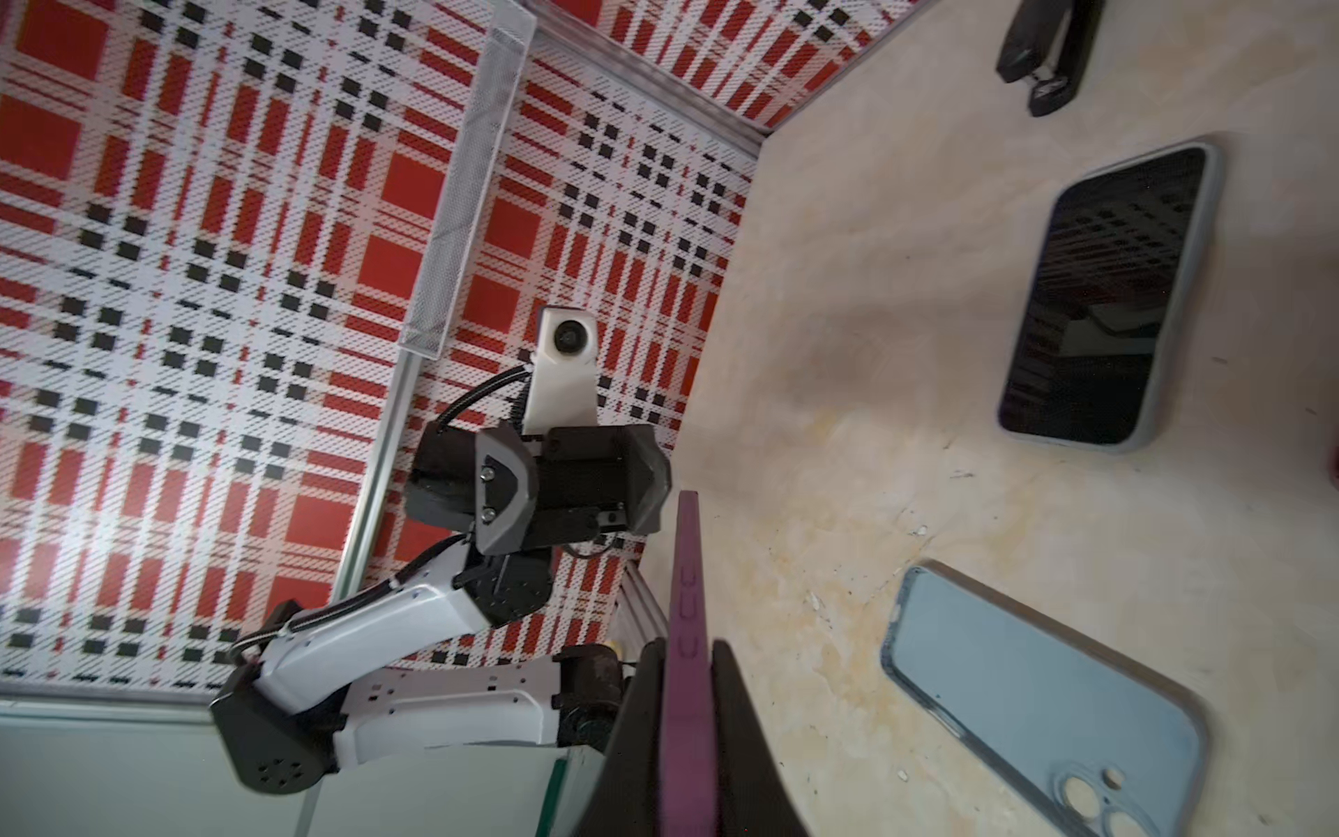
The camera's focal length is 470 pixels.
Input: Is it true that the grey case @ x=1057, y=710 is anywhere but the left half of the image?
Output: Yes.
Input: Reading the picture as a north-up map, is the stapler further south than the phone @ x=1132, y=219?
Output: No.
Input: To get rid of the grey case @ x=1057, y=710 with a single half-width crop, which side should I cut away, right or left?
Output: Right.
Input: Which way does the phone travel if it's shoved outward, away from the photo's middle, left or right?
Output: Right.
Input: Would you need to add to the stapler's x-coordinate to reach the centre's x?
Output: No.
Input: Does dragging the phone rightward take it away from the middle of the image?
Output: Yes.
